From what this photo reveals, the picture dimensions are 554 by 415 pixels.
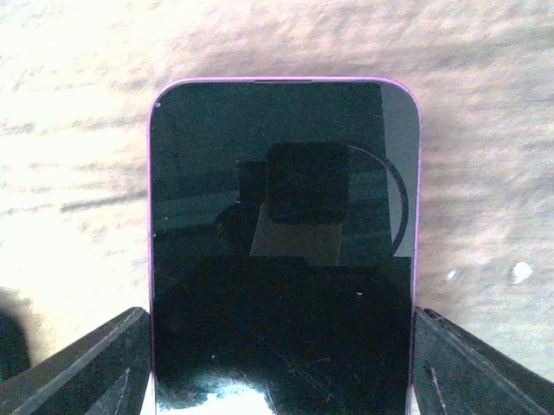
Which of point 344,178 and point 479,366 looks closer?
point 479,366

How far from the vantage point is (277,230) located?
8.8 cm

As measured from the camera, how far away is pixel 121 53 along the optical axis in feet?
0.34

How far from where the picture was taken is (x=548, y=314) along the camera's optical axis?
0.09 meters

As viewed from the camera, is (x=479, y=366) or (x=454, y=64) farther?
(x=454, y=64)

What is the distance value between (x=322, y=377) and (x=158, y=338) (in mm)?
45

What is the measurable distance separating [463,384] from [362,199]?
46 millimetres

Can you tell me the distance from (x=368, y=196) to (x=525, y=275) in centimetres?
4.9

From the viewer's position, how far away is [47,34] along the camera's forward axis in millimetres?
105

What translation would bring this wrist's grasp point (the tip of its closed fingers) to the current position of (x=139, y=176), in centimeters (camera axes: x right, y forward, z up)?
(-4.4, 1.0, 4.4)

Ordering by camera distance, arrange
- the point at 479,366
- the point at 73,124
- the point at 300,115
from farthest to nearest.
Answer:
the point at 73,124 > the point at 300,115 > the point at 479,366

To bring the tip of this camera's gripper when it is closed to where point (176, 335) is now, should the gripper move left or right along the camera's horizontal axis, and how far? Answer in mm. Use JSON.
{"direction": "left", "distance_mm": 28}

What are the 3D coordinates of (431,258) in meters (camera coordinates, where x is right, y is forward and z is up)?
(0.044, 0.095, -0.014)

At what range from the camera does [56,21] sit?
10.4cm

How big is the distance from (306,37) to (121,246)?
85 mm

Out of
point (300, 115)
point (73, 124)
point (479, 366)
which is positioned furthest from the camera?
point (73, 124)

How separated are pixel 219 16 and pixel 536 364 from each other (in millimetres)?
133

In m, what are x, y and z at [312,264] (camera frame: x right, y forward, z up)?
(0.010, 0.087, -0.015)

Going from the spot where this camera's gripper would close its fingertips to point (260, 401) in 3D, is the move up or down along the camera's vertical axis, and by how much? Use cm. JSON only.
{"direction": "down", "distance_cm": 1.8}

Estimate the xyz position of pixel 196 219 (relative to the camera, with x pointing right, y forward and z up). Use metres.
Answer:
(-0.021, 0.089, -0.003)

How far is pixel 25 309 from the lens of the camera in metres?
0.12

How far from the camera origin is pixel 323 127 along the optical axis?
0.282 feet

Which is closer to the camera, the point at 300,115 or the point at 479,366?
the point at 479,366

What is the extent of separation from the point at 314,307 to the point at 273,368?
20mm

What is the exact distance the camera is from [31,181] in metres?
0.11

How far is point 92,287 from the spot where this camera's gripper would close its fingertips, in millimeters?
66

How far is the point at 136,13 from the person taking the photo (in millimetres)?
100
